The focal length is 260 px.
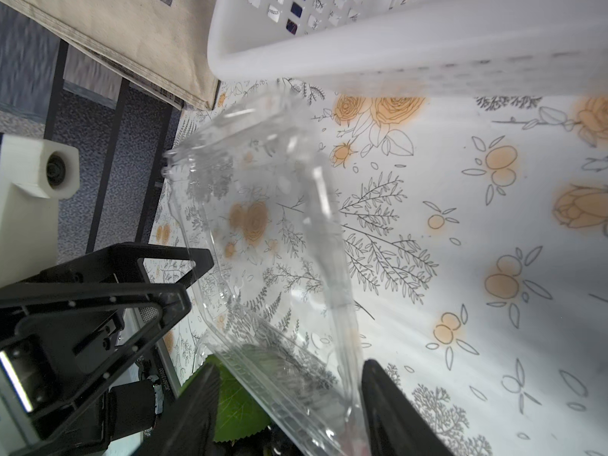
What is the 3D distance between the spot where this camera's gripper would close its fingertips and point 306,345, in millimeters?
118

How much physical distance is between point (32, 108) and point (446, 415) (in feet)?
2.15

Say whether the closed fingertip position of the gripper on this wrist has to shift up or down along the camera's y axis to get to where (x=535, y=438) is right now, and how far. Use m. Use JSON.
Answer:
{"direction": "down", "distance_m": 0.034}

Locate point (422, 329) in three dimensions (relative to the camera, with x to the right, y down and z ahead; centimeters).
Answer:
(6.7, 5.5, 15.2)

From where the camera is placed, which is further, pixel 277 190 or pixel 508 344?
pixel 277 190

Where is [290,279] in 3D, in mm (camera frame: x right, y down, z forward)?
(-13, 43, 228)

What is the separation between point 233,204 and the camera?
0.31 meters

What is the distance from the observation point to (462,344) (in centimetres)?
13.9

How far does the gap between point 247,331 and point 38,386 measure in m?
0.17

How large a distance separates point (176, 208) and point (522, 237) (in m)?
0.46

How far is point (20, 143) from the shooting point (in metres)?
0.12

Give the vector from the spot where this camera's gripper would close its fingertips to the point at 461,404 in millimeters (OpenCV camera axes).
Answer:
(86, 33, 41)

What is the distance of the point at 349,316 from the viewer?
185mm

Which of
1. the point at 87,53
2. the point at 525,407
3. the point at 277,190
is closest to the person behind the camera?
the point at 525,407

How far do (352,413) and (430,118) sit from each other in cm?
18.5

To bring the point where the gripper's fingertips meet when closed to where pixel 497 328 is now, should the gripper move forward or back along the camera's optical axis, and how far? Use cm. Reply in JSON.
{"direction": "forward", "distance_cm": 3.6}

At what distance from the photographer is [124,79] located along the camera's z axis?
1.545 feet

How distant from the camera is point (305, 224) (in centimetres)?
22.6

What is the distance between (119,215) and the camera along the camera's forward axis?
20.87 inches

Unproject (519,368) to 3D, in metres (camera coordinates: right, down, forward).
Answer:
(0.098, 0.060, 0.123)

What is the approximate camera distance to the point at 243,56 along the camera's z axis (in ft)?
0.41

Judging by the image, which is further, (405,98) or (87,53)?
(87,53)

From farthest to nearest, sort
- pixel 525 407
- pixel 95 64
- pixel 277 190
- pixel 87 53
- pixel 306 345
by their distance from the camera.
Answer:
pixel 95 64 > pixel 87 53 > pixel 277 190 > pixel 306 345 > pixel 525 407

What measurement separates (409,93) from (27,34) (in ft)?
1.91

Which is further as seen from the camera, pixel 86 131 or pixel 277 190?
pixel 86 131

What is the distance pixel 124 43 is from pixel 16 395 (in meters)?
0.41

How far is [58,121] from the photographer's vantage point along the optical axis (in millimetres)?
424
